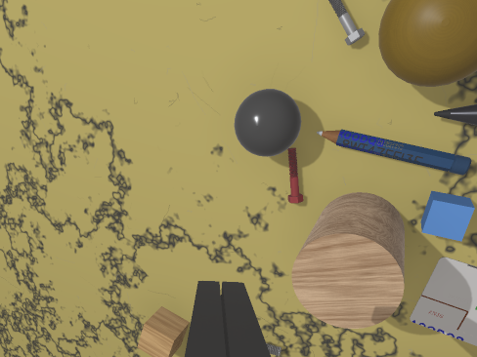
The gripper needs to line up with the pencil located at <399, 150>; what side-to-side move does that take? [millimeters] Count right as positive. 114
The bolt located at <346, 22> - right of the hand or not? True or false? True.
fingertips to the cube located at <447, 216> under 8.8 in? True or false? True.
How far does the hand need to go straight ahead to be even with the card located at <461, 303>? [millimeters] 111
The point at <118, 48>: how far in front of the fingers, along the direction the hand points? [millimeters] 233
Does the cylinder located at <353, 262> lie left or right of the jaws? right
